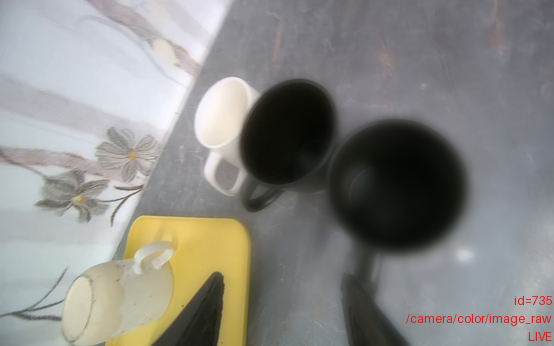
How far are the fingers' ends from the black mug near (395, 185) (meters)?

0.161 m.

